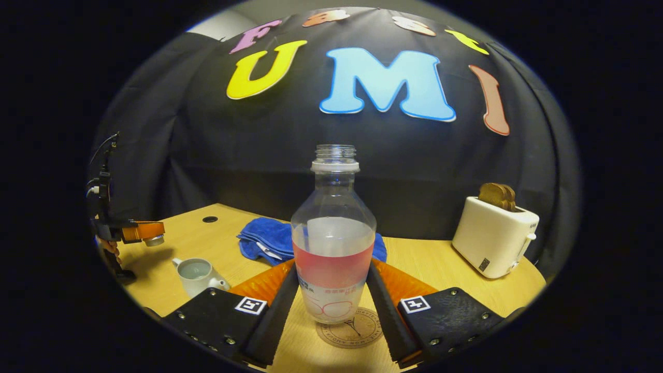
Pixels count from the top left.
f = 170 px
estimated depth of the point at (191,230): 36.8 cm
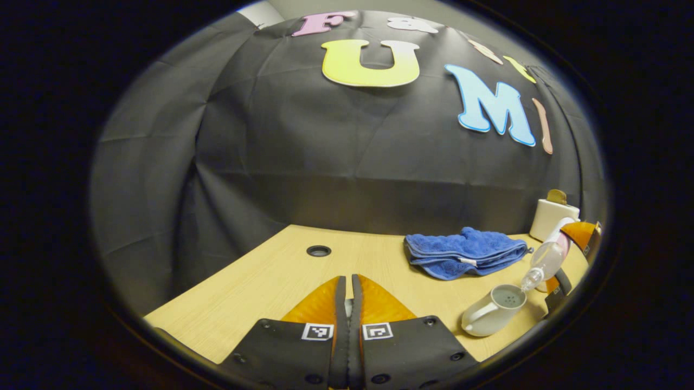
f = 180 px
estimated depth of the point at (345,203): 49.0 cm
